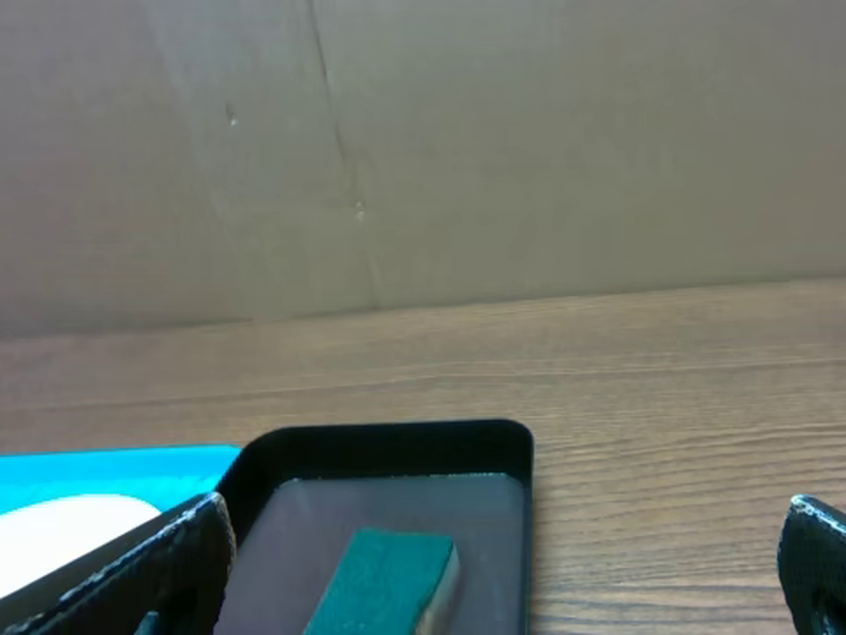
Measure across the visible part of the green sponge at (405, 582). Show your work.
Real size ≈ 6.1 cm
Endpoints: (330, 582), (455, 582)
Size in the image = 455 − 330 = 125 px
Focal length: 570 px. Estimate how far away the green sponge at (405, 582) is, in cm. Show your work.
Distance from the camera = focal length × real size ÷ size in the image = 570 × 6.1 ÷ 125 = 27.8 cm
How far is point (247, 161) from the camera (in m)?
0.58
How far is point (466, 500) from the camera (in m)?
0.36
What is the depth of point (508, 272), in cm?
62.9
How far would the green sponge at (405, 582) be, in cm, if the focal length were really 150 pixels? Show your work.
Distance from the camera = focal length × real size ÷ size in the image = 150 × 6.1 ÷ 125 = 7.3 cm
